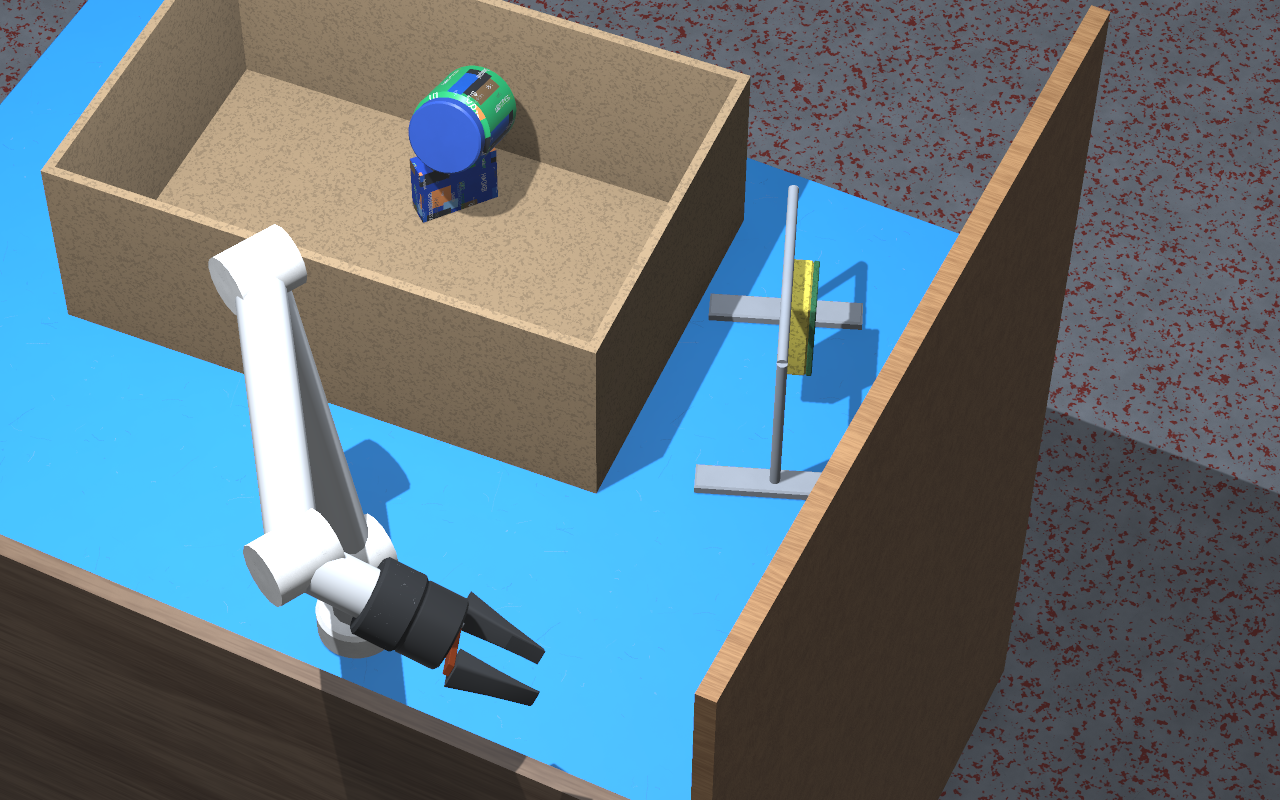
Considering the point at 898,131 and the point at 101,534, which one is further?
the point at 898,131

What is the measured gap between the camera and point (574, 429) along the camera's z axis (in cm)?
331.5

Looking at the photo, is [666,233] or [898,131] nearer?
[666,233]

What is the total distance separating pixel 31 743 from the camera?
11.241ft

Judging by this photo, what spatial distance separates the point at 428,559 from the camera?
332.8cm

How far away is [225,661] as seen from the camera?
311.2 centimetres

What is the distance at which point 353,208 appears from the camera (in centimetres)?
361.6

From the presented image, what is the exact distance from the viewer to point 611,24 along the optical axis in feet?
15.981

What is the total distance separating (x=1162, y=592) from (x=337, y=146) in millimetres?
1252

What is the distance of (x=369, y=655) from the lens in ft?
10.658

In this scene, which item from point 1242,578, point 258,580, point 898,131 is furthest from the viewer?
point 898,131

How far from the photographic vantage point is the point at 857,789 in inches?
138.67

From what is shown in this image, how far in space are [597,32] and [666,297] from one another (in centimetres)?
29.5

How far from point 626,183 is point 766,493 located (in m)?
0.439

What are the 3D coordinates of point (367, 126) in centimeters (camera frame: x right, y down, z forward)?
(-29.8, -29.9, 369.2)

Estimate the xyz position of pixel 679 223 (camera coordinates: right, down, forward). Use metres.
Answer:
(0.039, -0.175, 3.356)

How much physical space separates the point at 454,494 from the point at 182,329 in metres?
0.338
